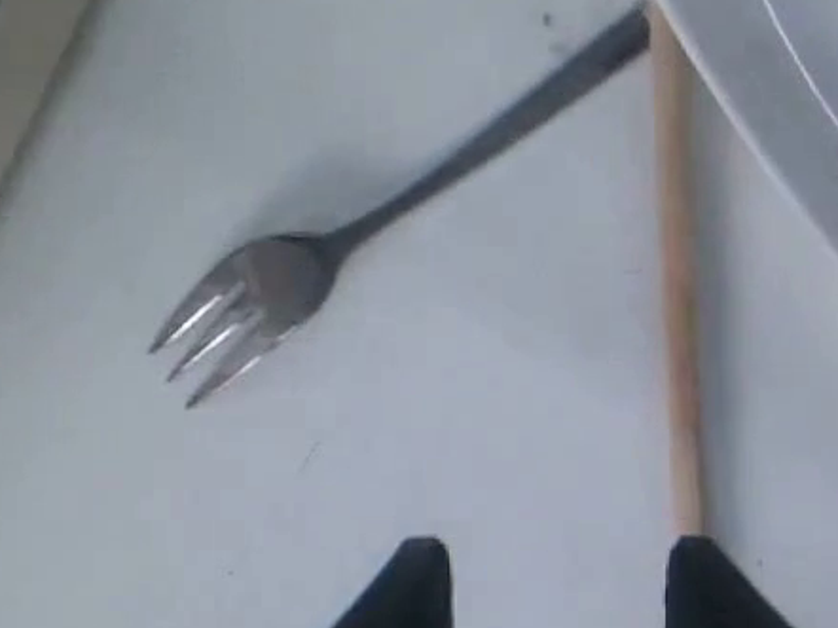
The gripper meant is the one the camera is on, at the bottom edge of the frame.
need to line up on the steel fork at 247,306, how much each way
Answer in mm. Roughly is fine.
72 mm left; 5 mm up

fingertips to the steel fork at 247,306, forward component along the approach axis only? Answer in mm. Roughly is fine.
roughly 111 mm

